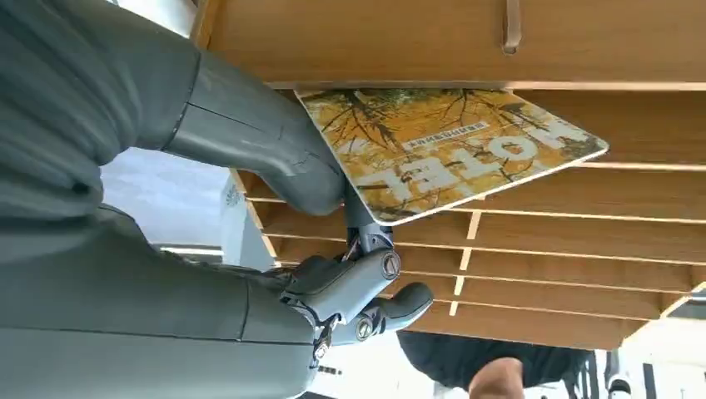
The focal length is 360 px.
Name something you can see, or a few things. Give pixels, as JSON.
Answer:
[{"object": "wooden card tray", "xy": [584, 249]}, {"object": "hotel card", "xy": [449, 154]}]

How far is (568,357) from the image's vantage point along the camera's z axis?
2.628 feet

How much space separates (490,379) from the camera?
0.743 meters

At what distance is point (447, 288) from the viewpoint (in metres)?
0.222

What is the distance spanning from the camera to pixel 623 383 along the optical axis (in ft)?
4.789
